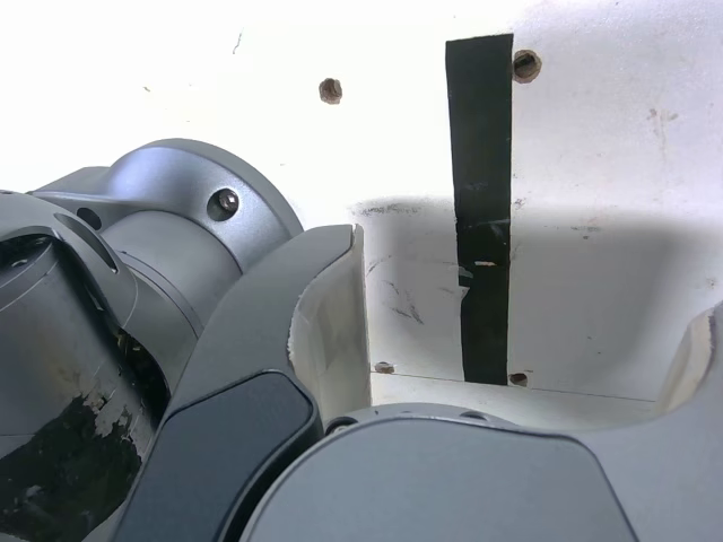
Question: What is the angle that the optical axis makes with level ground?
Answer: 52 deg

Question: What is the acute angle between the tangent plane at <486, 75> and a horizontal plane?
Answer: 1 deg

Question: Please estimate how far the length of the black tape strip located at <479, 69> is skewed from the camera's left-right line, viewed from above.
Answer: 80 deg

